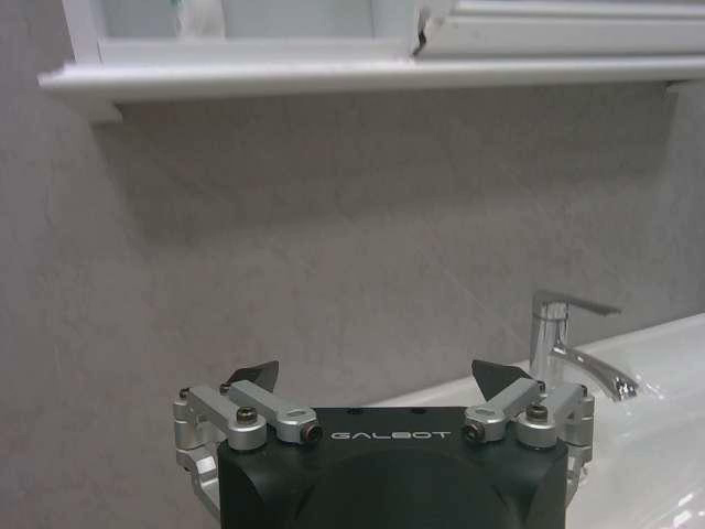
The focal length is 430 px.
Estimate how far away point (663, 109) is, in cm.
63.9
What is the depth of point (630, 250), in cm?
66.5
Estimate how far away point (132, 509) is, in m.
0.483
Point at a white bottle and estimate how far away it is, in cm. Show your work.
Pixel: (199, 17)
Edges: (176, 19), (224, 19)
Size in pixels = 224 − 176 = 48 px
Actual size ≈ 3.8 cm
Depth = focal length × actual size / size in pixels = 430 × 3.8 / 48 = 34.0 cm
